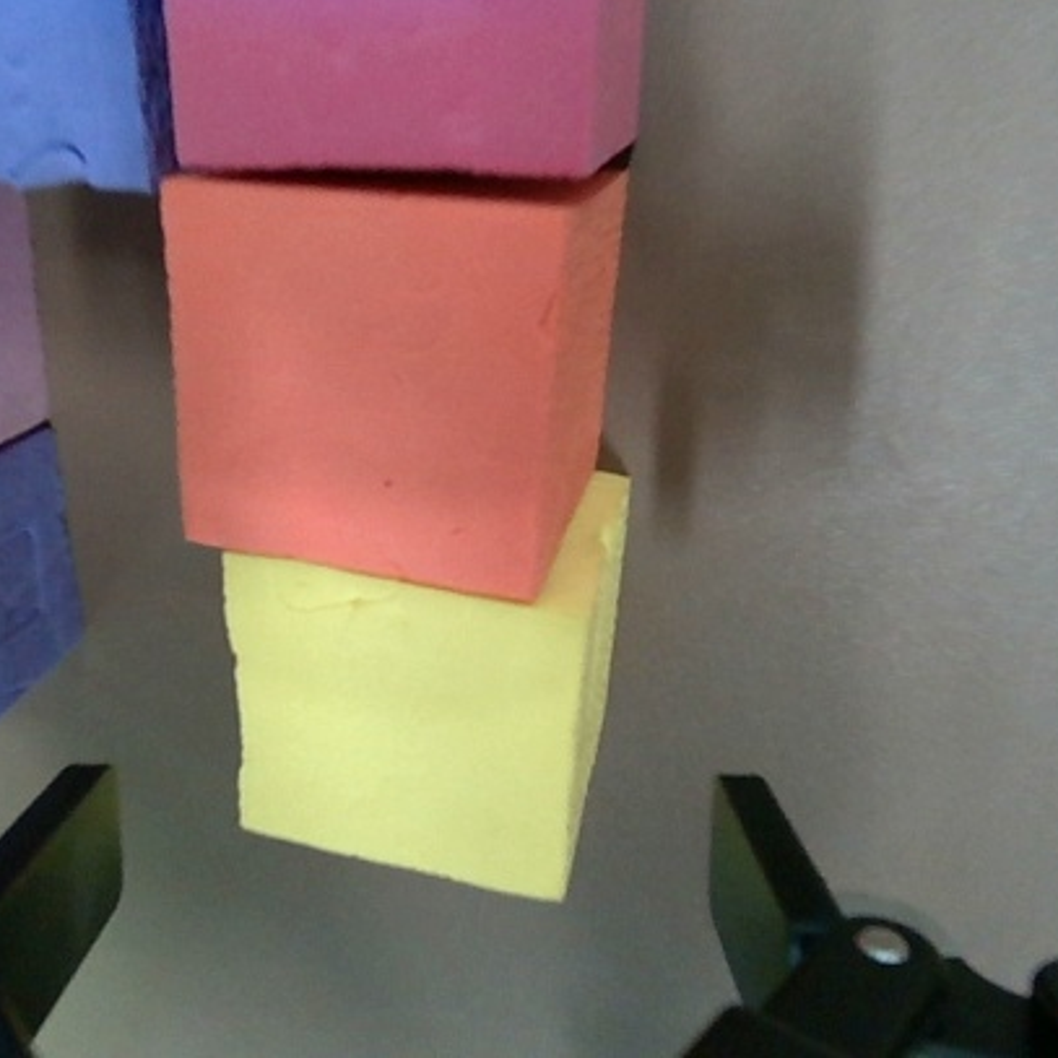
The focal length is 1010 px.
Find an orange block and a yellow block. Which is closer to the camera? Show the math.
Orange block: pixel (388, 344), depth: about 14.5 cm
Yellow block: pixel (417, 721), depth: about 17.0 cm
Compare the depths: 14.5 < 17.0
Answer: orange block
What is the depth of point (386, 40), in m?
0.130
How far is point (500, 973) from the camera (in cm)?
26.3
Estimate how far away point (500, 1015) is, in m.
0.268
